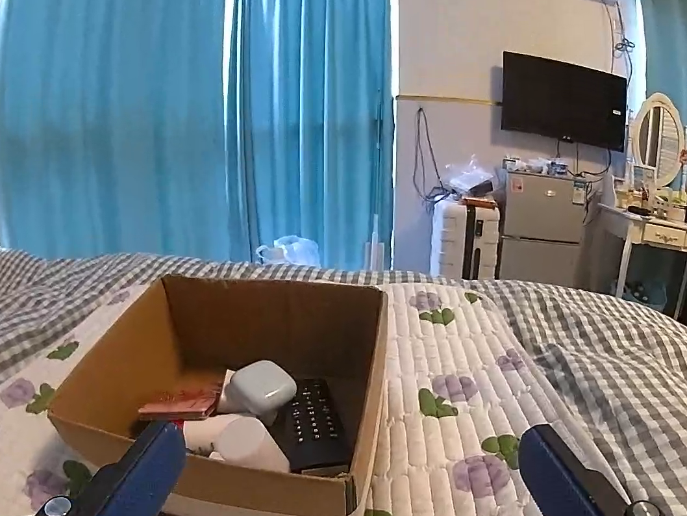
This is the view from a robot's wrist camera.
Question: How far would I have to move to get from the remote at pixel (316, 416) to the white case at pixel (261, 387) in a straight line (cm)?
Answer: 5.4

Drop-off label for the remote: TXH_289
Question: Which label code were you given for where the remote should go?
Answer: TXH_289

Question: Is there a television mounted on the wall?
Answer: Yes, a television is mounted on the wall.

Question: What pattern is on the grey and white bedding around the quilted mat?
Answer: A checked gingham pattern

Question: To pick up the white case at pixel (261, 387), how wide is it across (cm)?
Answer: 5.8

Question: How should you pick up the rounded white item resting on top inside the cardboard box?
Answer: Gently, with a light grip

